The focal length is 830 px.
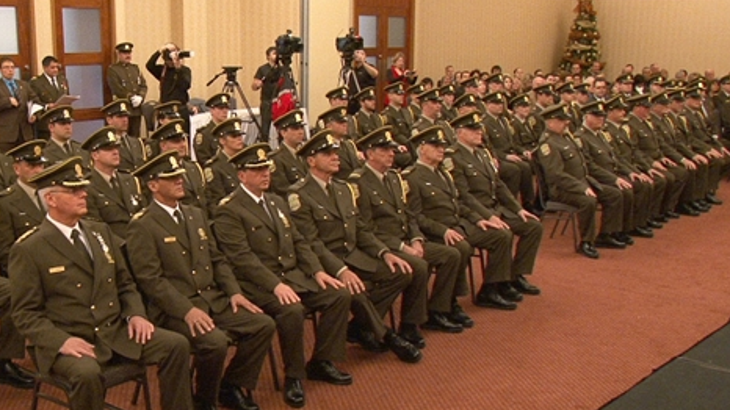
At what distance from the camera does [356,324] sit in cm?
491

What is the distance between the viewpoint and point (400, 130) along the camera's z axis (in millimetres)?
8401

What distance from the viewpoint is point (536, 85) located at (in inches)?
411

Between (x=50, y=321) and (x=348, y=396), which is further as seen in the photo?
(x=348, y=396)

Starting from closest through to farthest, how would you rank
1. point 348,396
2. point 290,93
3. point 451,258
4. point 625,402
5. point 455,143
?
point 625,402 → point 348,396 → point 451,258 → point 455,143 → point 290,93

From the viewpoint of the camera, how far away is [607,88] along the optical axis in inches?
479

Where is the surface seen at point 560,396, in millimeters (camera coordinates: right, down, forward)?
(999, 985, 4285)

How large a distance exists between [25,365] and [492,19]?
13.5 metres

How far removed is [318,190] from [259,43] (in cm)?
730

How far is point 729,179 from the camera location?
36.2 ft

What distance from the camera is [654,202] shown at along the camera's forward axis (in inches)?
319

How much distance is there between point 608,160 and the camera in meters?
7.58

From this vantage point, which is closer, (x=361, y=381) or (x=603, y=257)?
(x=361, y=381)

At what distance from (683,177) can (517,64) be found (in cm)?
909

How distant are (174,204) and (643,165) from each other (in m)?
5.55

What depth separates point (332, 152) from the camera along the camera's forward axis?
4757 millimetres

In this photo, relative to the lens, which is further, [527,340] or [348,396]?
[527,340]

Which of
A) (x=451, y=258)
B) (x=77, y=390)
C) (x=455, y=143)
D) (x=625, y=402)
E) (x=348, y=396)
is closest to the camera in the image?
(x=625, y=402)

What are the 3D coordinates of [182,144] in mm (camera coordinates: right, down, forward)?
(-1263, -417, 5669)

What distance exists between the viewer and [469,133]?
239 inches

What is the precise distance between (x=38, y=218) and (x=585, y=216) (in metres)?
4.53

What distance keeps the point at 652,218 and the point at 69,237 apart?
631 cm

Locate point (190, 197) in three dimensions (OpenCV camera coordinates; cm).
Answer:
(-118, -5, 553)
